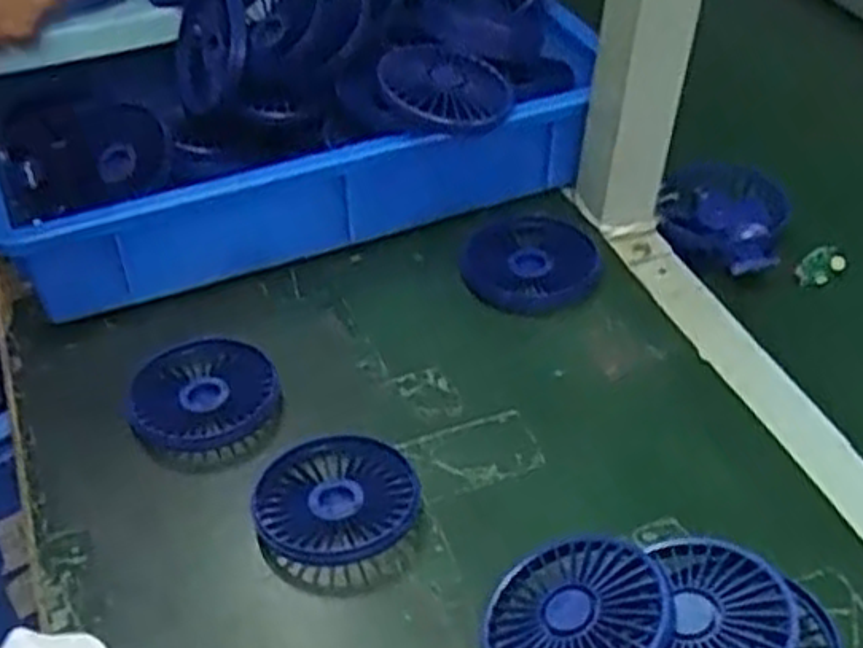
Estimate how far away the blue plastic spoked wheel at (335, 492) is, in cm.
53.3
